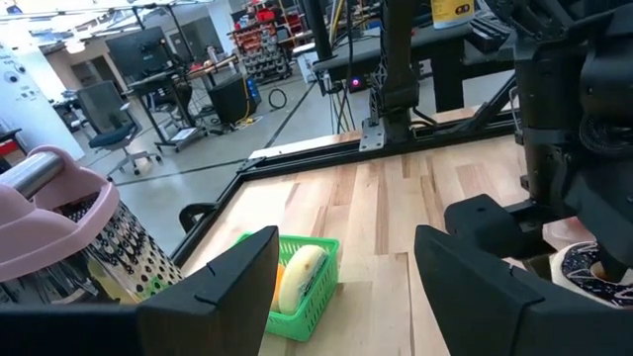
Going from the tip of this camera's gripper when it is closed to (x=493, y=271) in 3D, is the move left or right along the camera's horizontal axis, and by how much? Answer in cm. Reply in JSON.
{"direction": "right", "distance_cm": 2.9}

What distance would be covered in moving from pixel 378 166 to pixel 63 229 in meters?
0.495

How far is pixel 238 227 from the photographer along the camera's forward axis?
575 mm

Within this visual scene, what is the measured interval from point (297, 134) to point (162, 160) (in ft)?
6.044

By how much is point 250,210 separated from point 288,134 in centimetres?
296.6

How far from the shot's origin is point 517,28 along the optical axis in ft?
0.660

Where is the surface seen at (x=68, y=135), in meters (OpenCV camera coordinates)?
(-3.871, -0.698, 4.897)

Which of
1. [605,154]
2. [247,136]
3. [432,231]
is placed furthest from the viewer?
[247,136]

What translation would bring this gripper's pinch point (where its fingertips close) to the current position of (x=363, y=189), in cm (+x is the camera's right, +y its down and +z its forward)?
(6.8, -0.5, 45.7)

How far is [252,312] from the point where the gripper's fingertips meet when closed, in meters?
0.043

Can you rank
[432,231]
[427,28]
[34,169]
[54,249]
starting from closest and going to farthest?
[432,231] → [54,249] → [34,169] → [427,28]

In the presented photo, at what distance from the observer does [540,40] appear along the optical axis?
189 mm

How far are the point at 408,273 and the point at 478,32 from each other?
2.729 feet

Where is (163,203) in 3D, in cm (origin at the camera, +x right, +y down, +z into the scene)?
(-141.5, 20.1, 290.2)

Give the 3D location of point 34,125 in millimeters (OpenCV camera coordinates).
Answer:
(-4143, -815, 4604)

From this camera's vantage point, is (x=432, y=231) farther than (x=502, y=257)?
No

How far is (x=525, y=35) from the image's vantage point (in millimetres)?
200

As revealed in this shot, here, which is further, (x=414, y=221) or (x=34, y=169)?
(x=414, y=221)

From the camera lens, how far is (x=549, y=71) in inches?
7.90

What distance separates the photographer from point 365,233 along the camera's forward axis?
0.463 m

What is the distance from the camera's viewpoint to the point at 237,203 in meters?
0.657

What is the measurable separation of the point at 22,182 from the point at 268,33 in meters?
5.291

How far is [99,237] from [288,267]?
170mm

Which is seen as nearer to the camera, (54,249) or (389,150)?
(54,249)

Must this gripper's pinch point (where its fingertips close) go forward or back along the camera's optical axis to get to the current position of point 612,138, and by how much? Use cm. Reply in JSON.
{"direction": "forward", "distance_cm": 8.0}

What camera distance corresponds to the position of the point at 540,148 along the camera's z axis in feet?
0.743

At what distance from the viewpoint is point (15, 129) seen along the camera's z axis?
4432 mm
